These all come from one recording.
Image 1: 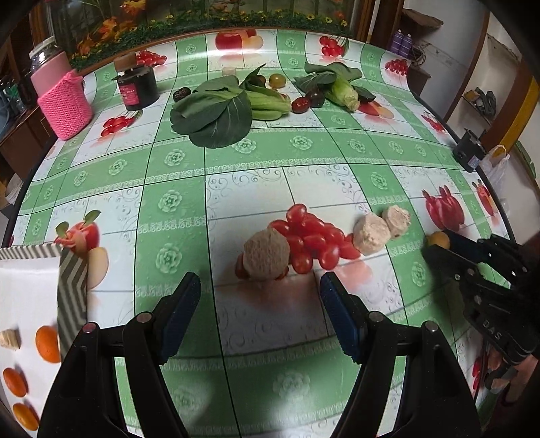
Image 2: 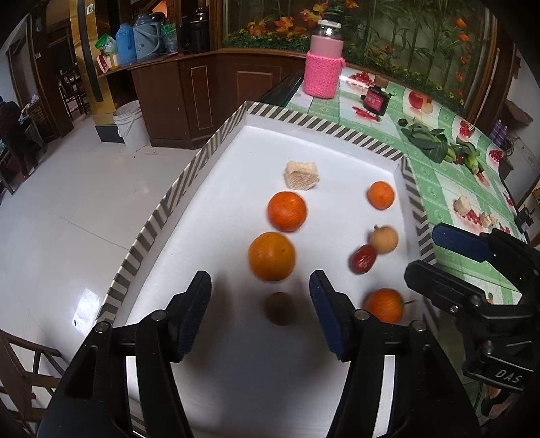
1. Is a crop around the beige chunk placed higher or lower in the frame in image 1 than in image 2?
Lower.
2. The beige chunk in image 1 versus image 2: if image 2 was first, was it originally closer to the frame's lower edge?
No.
